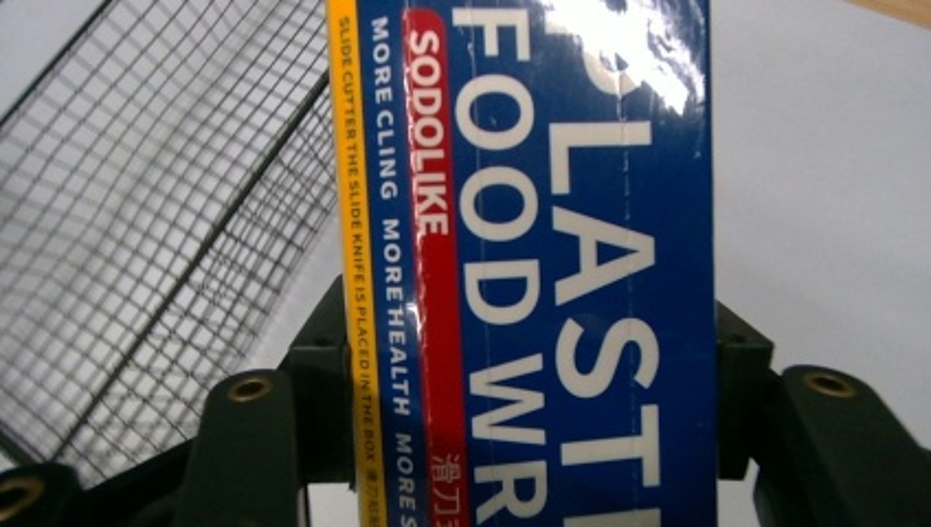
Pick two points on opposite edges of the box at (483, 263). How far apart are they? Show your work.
Actual size ≈ 5.3 cm
Edge pixels: (344, 266), (711, 260)
Size in the image = √((711 − 344)² + (266 − 260)²) = 367 px
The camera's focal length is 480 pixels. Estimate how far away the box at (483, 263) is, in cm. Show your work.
Depth = focal length × actual size / size in the image = 480 × 5.3 / 367 = 6.9 cm
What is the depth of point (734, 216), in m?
0.252
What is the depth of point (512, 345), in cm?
6.9
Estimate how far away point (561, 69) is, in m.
0.066
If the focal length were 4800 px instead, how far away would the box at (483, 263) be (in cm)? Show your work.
Depth = focal length × actual size / size in the image = 4800 × 5.3 / 367 = 69.3 cm
